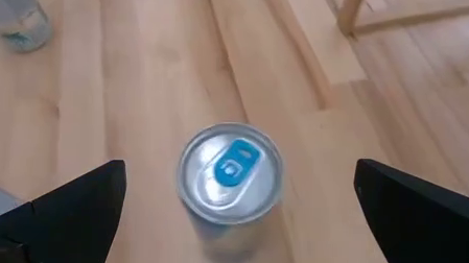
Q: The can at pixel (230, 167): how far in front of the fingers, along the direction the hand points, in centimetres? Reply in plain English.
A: Counting only the direction the gripper points, the can at pixel (230, 167) is ahead of the jaw tips by 5 cm.
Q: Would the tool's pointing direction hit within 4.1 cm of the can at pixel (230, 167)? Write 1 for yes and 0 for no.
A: 1
